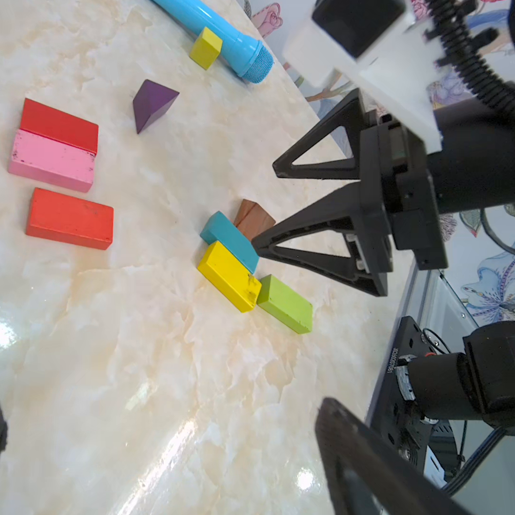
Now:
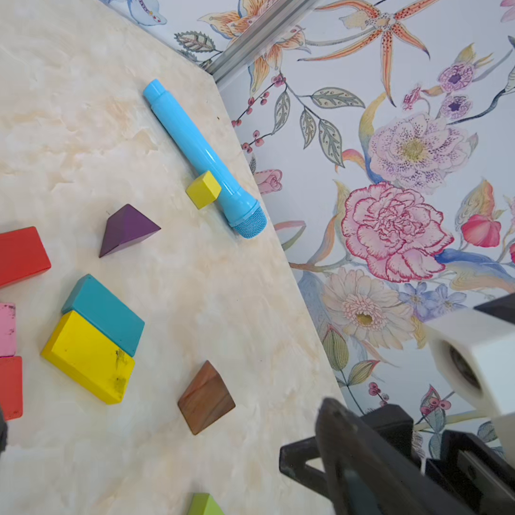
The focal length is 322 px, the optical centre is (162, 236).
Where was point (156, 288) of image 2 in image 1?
[189, 147]
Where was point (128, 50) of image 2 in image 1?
out of view
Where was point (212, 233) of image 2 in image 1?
[224, 88]
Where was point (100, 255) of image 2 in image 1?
[137, 132]
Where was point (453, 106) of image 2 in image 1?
out of view
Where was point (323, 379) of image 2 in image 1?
hidden
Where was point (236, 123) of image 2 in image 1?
out of view
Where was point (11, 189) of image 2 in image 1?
[53, 98]
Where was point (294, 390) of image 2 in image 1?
hidden
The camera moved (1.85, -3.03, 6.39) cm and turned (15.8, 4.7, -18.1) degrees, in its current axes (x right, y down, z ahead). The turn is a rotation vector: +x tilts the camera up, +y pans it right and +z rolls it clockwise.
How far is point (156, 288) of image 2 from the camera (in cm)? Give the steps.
In image 1: (189, 147)
Lens distortion: small, but non-square pixels can throw off triangulation
Estimated depth: about 30.2 cm
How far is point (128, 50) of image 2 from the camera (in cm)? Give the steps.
In image 1: out of view, so can't triangulate
Estimated depth: about 44.4 cm
